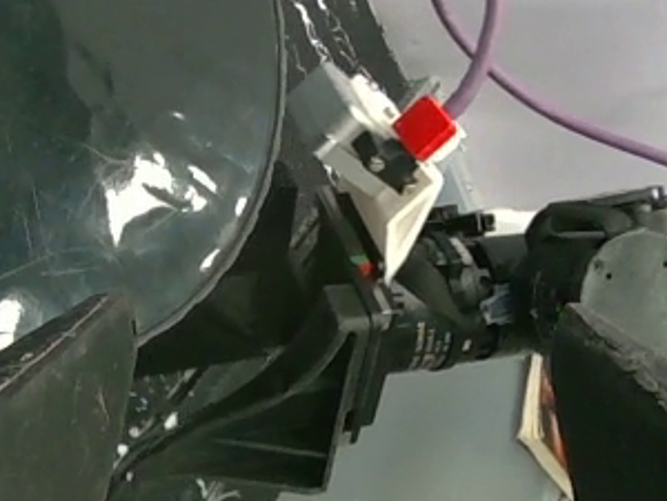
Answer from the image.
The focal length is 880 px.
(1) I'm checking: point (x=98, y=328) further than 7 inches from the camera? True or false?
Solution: false
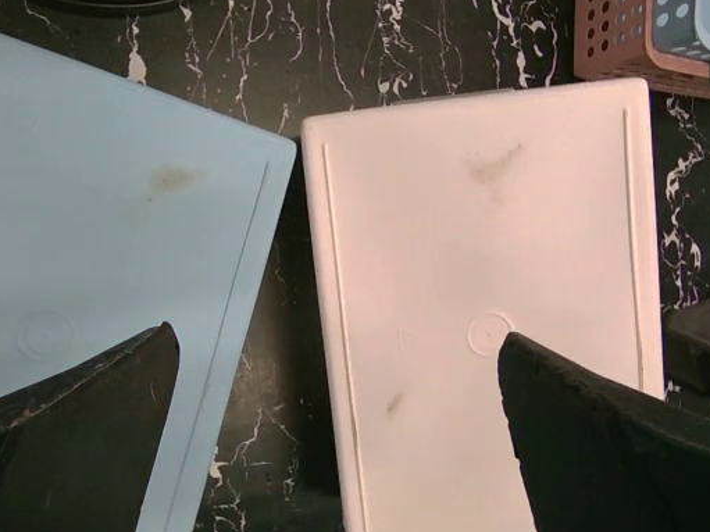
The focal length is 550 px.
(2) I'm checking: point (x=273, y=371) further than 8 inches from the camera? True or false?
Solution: true
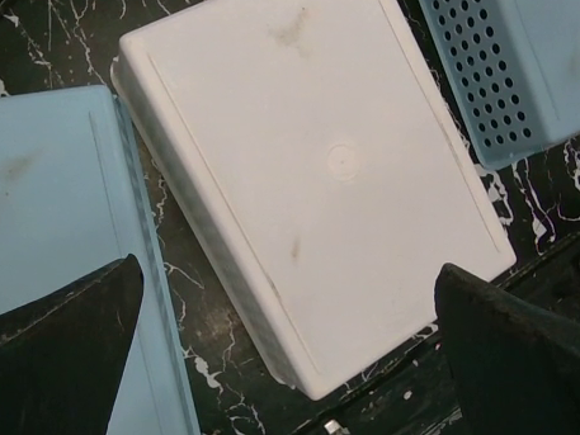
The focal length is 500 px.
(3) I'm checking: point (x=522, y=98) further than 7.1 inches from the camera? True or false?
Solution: true
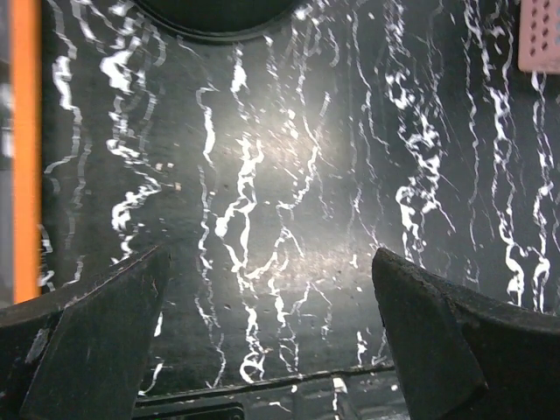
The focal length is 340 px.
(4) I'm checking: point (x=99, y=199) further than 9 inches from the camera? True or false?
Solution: true
